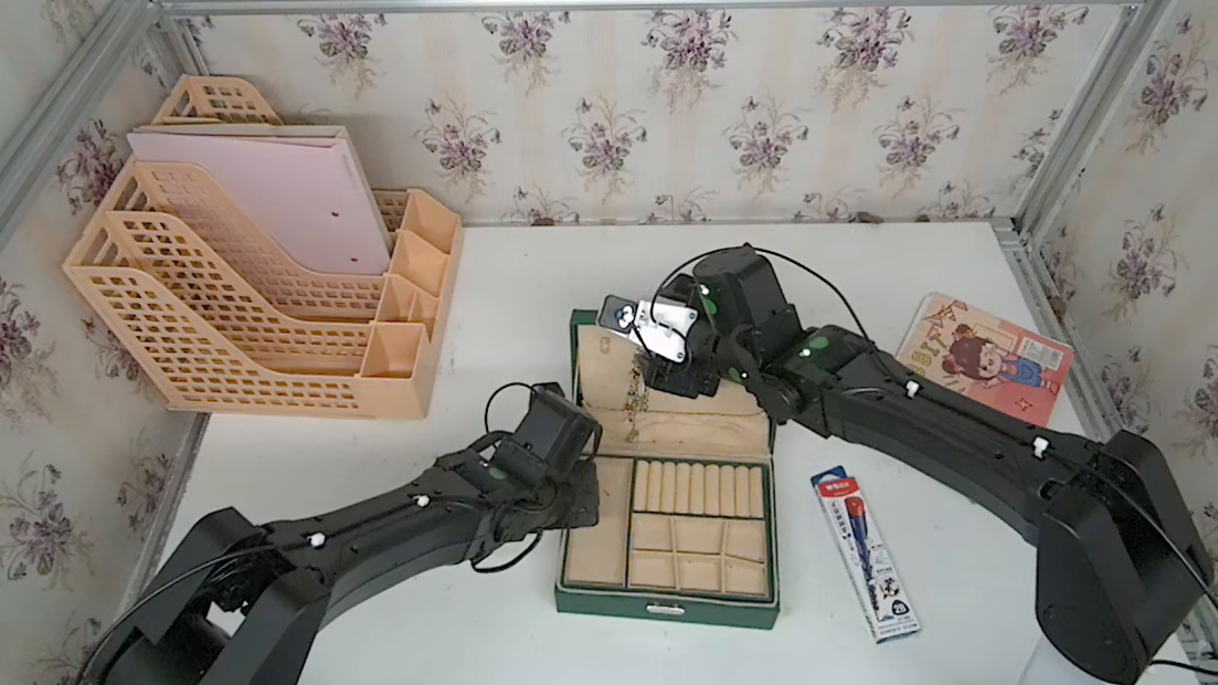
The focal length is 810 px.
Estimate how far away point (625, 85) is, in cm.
110.6
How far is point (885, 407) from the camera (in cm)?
57.7
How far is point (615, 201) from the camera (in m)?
1.240
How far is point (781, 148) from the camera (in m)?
1.183
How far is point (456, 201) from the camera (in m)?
1.227
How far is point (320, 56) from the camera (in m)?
1.064
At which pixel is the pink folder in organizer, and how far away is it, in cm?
(316, 211), 97.0 cm
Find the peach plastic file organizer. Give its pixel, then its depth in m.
(180, 278), 0.959 m
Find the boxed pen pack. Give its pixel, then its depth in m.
(889, 613), 0.848 m
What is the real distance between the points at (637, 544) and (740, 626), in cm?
13.8
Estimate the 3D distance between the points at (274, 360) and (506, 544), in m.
0.562
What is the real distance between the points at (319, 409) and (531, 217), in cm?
43.9
